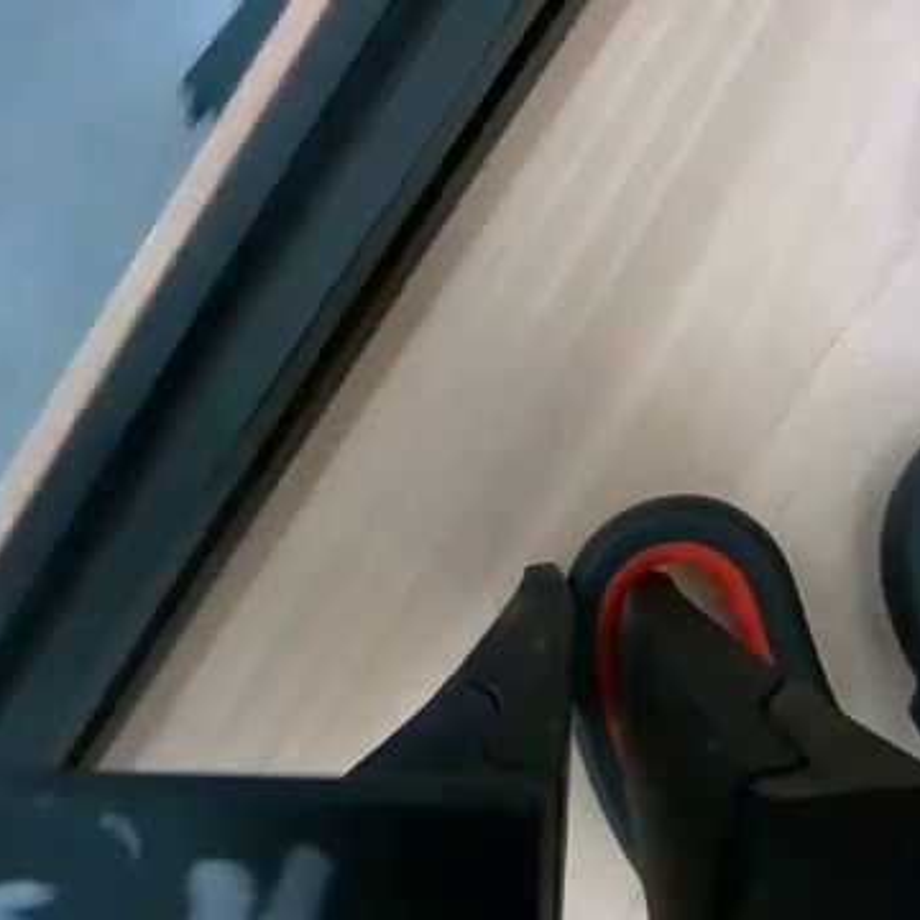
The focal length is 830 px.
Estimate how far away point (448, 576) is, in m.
0.114
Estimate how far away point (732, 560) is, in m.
0.101
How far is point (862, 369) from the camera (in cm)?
10.5
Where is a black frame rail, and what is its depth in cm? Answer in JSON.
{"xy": [412, 67], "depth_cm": 9.7}
